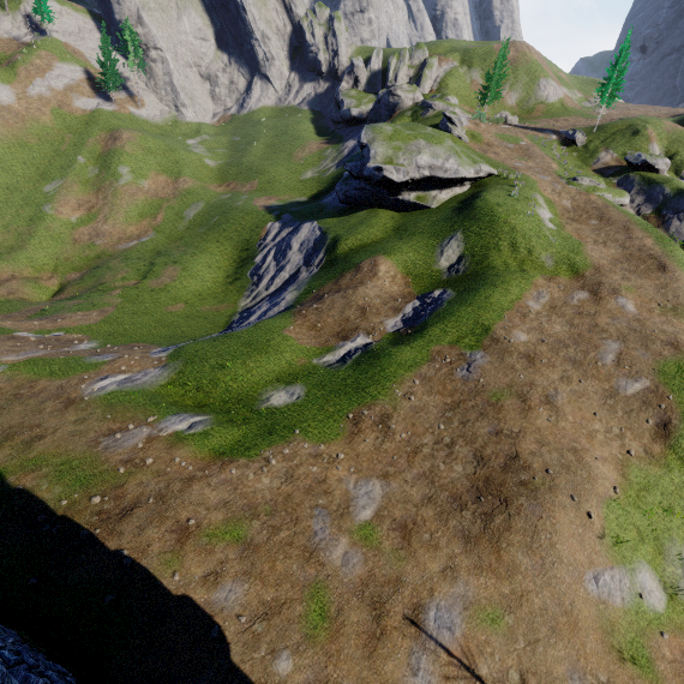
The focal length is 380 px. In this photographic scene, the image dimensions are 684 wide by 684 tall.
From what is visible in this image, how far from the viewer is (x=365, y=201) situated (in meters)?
40.8

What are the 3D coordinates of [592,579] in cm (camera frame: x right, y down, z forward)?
(927, 877, 1404)

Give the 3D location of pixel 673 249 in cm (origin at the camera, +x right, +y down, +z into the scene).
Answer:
(2587, -726, 2932)

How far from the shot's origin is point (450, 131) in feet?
146

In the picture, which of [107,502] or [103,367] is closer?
[107,502]

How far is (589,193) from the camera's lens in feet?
120

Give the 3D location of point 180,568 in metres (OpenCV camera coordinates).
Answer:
(-5.49, 7.71, 13.25)

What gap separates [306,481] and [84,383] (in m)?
15.3

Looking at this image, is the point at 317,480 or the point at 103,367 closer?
the point at 317,480

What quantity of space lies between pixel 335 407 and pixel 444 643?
10876mm

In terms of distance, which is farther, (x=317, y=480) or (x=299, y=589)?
(x=317, y=480)

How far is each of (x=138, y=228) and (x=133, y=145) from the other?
15823 millimetres

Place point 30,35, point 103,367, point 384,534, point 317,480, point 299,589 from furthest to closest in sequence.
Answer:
point 30,35
point 103,367
point 317,480
point 384,534
point 299,589

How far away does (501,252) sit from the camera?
29.3 metres

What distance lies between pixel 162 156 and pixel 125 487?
58576mm

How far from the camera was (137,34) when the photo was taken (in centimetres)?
6739

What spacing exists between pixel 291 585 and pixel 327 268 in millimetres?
26693

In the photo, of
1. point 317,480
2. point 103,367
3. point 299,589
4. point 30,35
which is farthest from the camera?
point 30,35

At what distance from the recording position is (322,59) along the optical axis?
229 feet

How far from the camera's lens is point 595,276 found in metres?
27.1

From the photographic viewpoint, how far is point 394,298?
29217mm

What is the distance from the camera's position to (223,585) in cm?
1293

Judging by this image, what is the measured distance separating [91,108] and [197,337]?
180 ft
